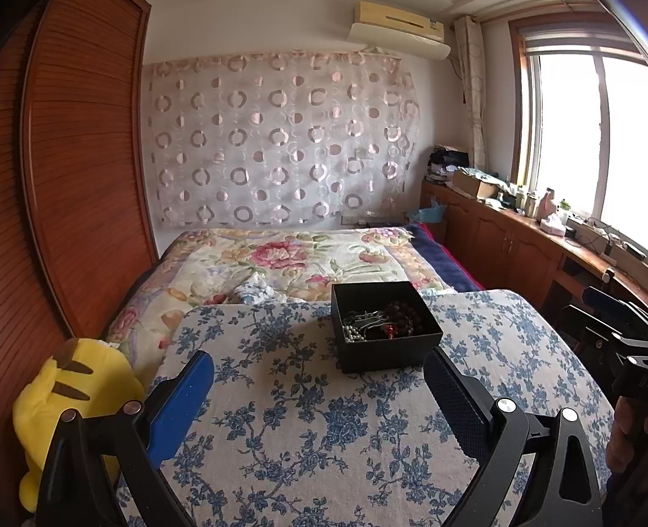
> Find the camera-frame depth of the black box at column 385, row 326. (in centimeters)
~33.1 cm.
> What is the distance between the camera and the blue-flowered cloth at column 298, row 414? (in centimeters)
~25.3 cm.
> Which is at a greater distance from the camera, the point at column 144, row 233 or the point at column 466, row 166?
The point at column 466, row 166.
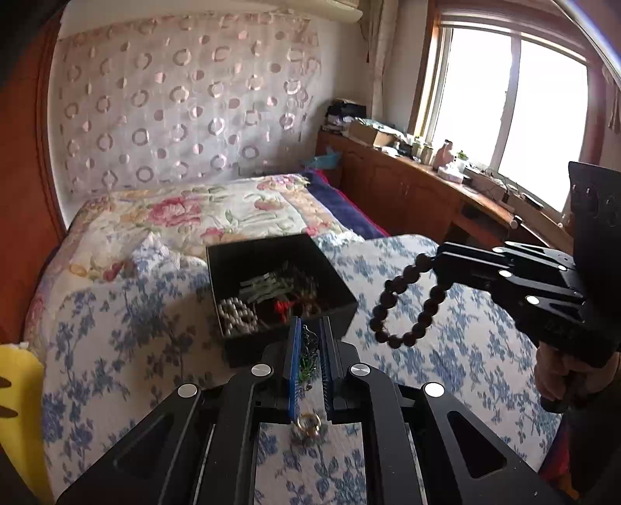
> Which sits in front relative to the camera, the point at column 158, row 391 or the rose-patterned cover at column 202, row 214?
The point at column 158, row 391.
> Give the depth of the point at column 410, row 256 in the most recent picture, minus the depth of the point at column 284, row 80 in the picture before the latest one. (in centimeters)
-127.3 cm.
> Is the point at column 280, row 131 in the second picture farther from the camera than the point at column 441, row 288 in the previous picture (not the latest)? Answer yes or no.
Yes.
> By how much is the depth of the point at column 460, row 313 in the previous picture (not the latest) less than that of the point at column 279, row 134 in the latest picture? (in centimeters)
145.9 cm.
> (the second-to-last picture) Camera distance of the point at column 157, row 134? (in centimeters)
~163.2 cm.
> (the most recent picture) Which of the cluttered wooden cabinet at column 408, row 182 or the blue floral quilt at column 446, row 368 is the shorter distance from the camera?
The blue floral quilt.
